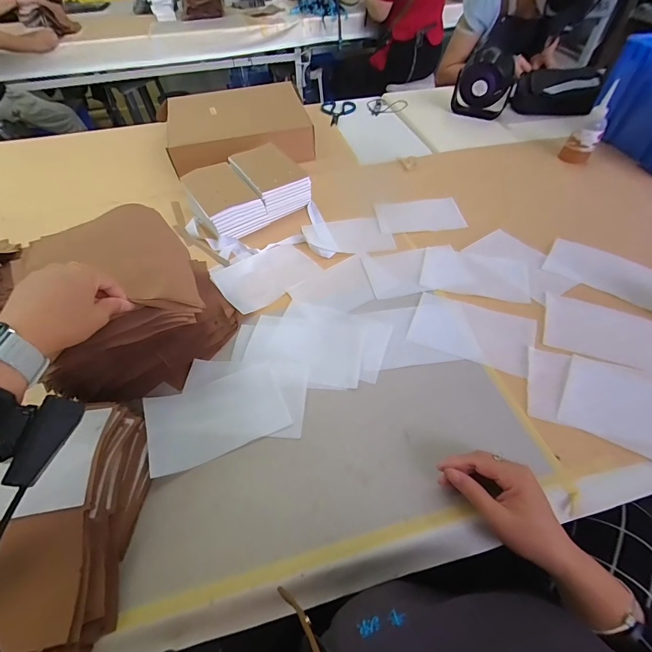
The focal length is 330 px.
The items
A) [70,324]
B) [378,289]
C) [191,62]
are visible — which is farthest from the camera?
[191,62]

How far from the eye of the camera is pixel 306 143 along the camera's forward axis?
834mm

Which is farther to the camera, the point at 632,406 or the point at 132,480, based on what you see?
the point at 632,406

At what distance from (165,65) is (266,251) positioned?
1.944 meters

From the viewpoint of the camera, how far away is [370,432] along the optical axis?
0.434 m

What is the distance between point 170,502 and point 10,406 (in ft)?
0.672

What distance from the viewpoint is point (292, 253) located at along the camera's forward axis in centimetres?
65.1

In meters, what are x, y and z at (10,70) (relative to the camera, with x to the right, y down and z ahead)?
(-1.518, -1.226, 1.589)

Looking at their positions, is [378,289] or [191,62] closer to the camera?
[378,289]

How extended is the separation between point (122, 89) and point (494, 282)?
2614 mm

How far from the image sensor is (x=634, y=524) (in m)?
0.443

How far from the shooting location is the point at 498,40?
1.144 meters

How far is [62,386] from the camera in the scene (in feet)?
1.398

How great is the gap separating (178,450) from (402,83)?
2305mm

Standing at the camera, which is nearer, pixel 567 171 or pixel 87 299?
pixel 87 299

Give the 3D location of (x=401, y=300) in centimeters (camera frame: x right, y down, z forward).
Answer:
(12.8, -4.3, 56.1)

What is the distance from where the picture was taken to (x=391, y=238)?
2.163 ft

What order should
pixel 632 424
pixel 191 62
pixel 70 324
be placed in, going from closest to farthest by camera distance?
pixel 70 324, pixel 632 424, pixel 191 62

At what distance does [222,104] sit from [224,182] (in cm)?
33.6

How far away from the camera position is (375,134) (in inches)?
39.03

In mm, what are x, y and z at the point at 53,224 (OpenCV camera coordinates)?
(-646, -241, 784)

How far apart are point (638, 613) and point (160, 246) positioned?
67.3cm

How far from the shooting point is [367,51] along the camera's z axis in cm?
199.9
